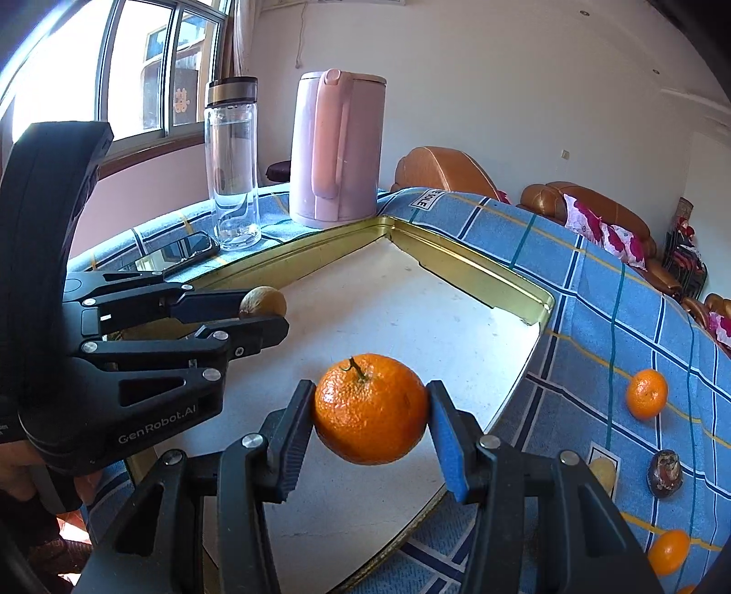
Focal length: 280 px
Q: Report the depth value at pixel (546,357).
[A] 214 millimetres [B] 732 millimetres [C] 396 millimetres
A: A
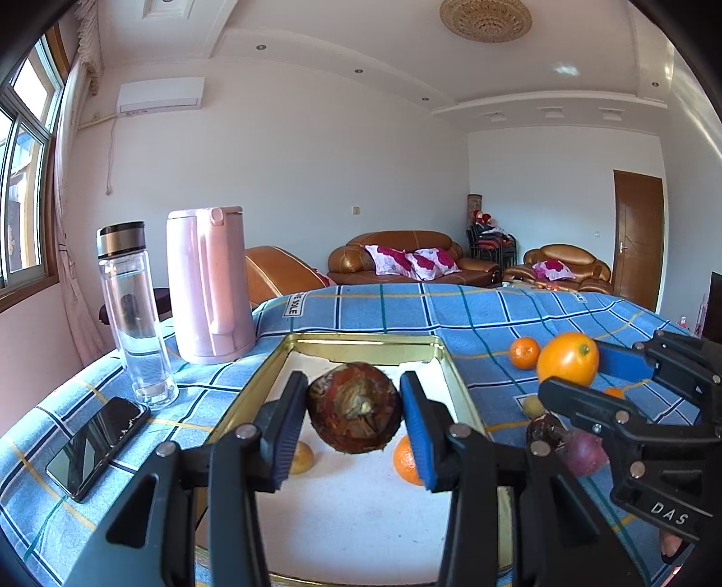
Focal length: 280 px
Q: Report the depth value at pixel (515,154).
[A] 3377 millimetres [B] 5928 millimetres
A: A
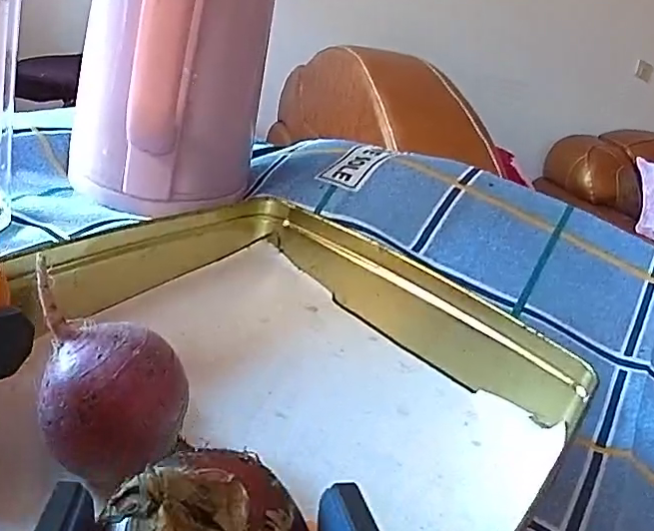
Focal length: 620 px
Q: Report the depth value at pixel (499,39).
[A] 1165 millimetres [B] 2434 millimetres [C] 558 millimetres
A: B
